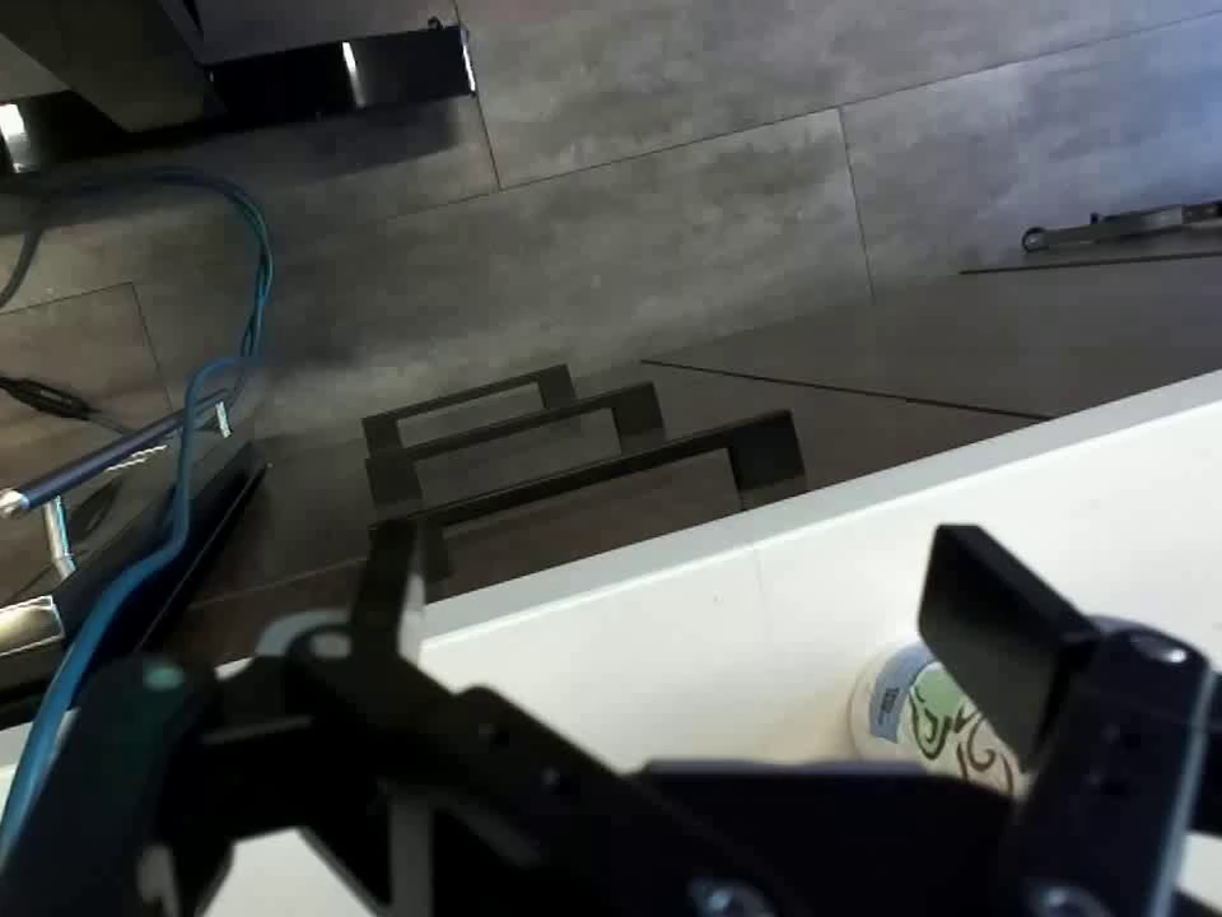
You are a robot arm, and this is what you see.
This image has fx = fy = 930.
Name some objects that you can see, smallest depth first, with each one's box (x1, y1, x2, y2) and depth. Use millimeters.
white container: [849, 643, 1029, 795], 333 mm
black metal stand: [364, 366, 806, 581], 477 mm

